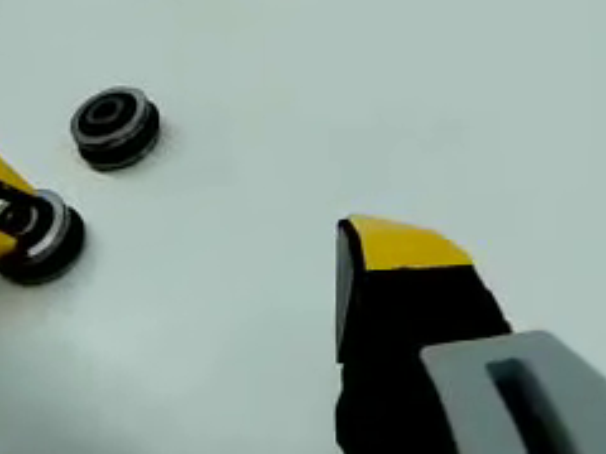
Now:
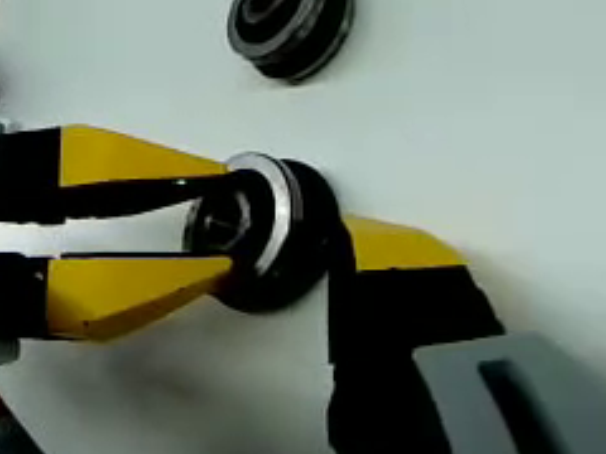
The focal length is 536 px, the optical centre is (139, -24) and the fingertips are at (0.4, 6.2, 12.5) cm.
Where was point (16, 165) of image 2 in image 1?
out of view
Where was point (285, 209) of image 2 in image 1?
[55, 231]
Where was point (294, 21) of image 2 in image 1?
[113, 134]
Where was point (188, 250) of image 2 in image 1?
out of view
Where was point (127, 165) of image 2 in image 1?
out of view
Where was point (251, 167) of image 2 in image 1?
[48, 199]
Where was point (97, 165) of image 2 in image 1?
out of view
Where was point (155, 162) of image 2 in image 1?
out of view
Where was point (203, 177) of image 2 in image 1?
[19, 191]
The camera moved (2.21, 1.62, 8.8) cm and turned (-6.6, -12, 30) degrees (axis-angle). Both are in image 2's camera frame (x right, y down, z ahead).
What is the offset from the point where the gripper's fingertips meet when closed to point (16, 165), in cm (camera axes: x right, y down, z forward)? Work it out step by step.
Match in image 1: out of view, so can't triangulate
Depth by eye: about 14.6 cm
Right of the camera: about -3.6 cm
Down from the camera: about 5.5 cm
Offset = (right, down, depth) - fingertips = (-3.6, 5.5, 14.6) - (0.4, 6.2, 12.5) = (-4.0, -0.7, 2.1) cm
If I closed now, would that point be between the fingertips? no
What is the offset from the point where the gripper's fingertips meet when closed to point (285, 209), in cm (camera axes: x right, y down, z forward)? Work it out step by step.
Match in image 1: (55, 231)
Lens distortion: too large to triangulate
Depth by eye: about 11.8 cm
Right of the camera: about 3.5 cm
Down from the camera: about 5.7 cm
Offset = (right, down, depth) - fingertips = (3.5, 5.7, 11.8) - (0.4, 6.2, 12.5) = (3.1, -0.5, -0.7) cm
If I closed now, would that point be between the fingertips? maybe
